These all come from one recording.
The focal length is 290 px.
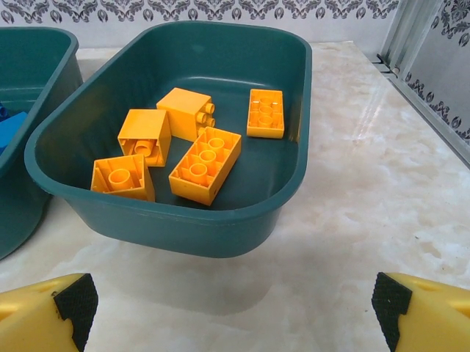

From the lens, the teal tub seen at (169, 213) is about 137 millimetres away.
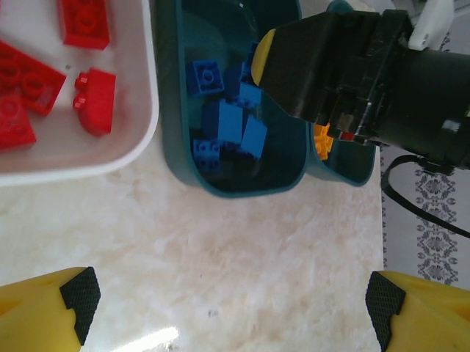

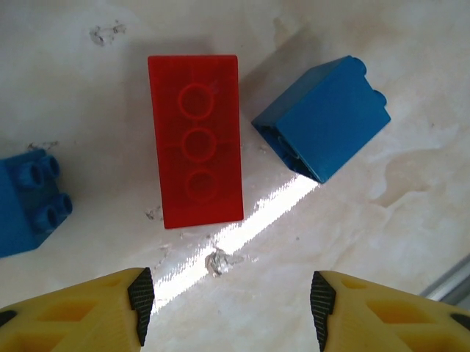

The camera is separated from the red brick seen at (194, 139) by 108 millimetres.
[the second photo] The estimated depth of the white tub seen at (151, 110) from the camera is 211 millimetres.
